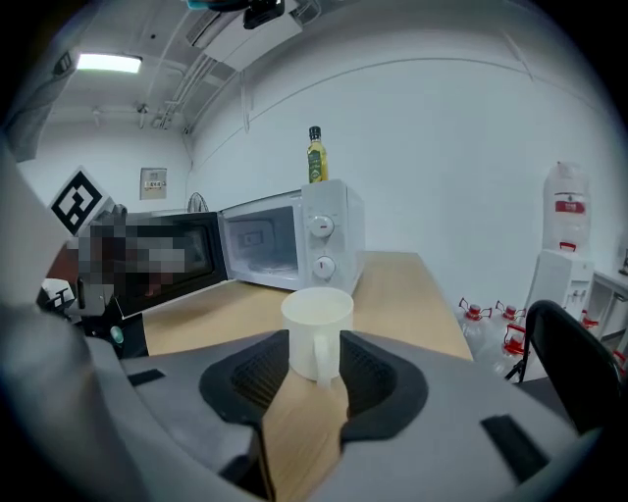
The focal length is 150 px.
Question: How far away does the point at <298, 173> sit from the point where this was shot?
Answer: ~1042 millimeters

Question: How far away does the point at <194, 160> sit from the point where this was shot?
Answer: ~1871 millimeters

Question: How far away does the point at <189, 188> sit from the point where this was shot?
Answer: ~2012 millimeters

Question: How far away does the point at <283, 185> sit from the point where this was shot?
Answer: ~1134 millimeters

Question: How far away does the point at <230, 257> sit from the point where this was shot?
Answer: ~459 millimeters

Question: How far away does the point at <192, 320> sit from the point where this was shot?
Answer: ~259 millimeters

